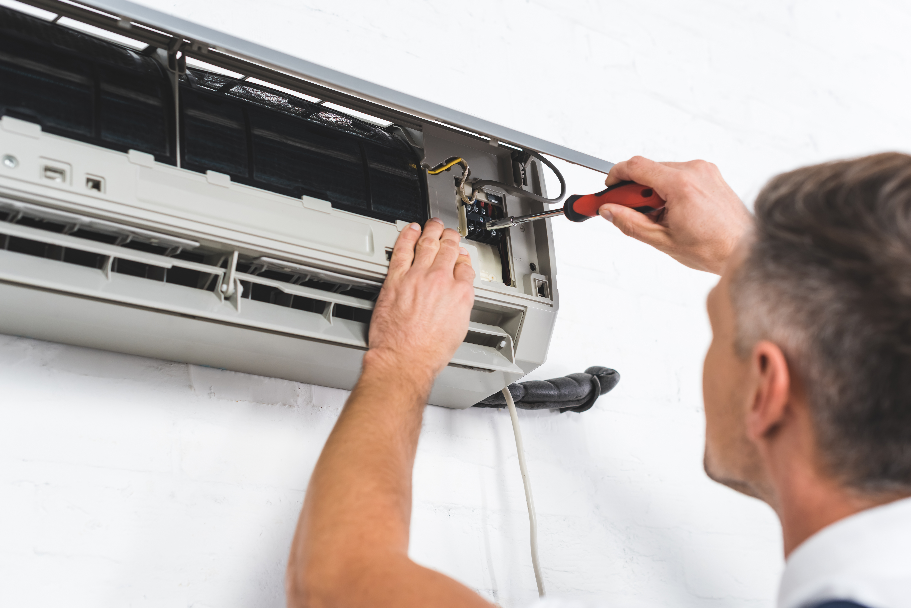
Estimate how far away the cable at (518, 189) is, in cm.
127.3
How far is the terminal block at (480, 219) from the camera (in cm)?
128.6
